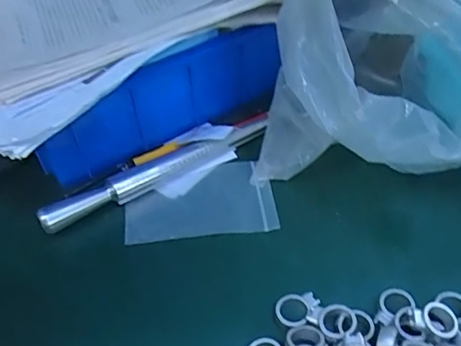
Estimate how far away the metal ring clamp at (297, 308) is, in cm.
36.3
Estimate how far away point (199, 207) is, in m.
0.42
